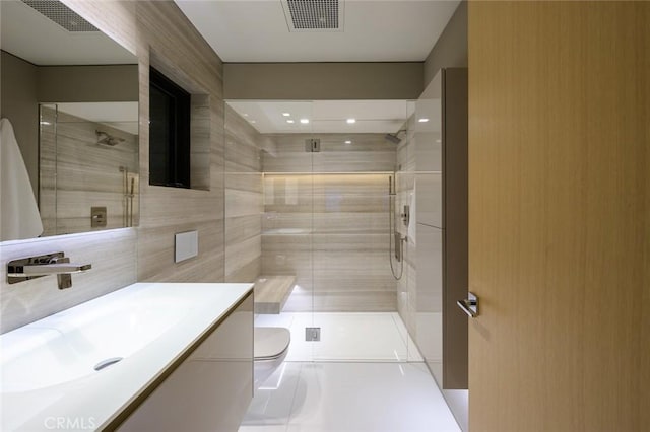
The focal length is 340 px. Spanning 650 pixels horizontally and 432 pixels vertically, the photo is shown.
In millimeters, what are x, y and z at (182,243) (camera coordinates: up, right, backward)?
(-164, -839, -2008)

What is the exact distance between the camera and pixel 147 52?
1.65 metres

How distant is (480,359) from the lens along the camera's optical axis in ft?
3.70

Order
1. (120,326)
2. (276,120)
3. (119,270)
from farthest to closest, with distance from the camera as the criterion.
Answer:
(276,120)
(119,270)
(120,326)

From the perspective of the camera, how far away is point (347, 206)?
3186mm

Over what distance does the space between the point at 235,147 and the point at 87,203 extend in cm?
169

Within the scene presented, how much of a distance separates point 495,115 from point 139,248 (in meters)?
1.56

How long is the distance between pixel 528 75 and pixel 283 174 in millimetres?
2385

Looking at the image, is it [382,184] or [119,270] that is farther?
[382,184]

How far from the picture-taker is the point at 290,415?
6.87 ft

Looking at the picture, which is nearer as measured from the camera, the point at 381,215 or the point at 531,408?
the point at 531,408

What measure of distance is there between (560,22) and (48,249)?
60.5 inches

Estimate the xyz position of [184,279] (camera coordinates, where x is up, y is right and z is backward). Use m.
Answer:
(-0.38, -0.85, -2.06)

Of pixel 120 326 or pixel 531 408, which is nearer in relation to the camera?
pixel 531 408

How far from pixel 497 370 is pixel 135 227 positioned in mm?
1532

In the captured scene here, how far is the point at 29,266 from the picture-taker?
102 cm

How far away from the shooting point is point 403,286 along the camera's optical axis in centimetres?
306

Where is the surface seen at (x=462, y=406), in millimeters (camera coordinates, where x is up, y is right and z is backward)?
(-1104, 798, -1979)

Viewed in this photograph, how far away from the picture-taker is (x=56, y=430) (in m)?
0.54

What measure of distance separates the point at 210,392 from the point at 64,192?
2.72 feet

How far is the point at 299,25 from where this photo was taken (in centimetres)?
219

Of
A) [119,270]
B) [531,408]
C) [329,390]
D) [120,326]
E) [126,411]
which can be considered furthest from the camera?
[329,390]

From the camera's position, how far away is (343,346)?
2.96 meters
